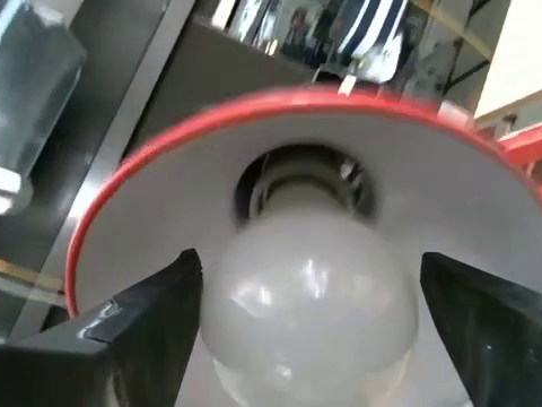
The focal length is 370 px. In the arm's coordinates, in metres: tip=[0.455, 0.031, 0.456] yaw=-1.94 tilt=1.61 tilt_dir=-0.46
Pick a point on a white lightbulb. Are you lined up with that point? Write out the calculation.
White lightbulb: at (307, 300)
Where the gripper would land, going straight down: (316, 266)
Error right in the image ≈ -0.004 m
Error up in the image ≈ -0.014 m
Image right, in the arm's axes = (cos(yaw), sin(yaw)) = (cos(-1.94), sin(-1.94)) = (-0.361, -0.933)
Image up, in the arm's axes = (-sin(yaw), cos(yaw)) = (0.933, -0.361)
Move = error right × image right + error up × image up = -0.004 × (-0.361, -0.933) + (-0.014) × (0.933, -0.361) = (-0.012, 0.009) m
Goal = tip + move = (0.455, 0.031) + (-0.012, 0.009) = (0.443, 0.040) m
Distance to move = √((-0.012)² + 0.009²) = 0.015 m
Lined up (within 0.02 m)? 0.015 < 0.02, so yes
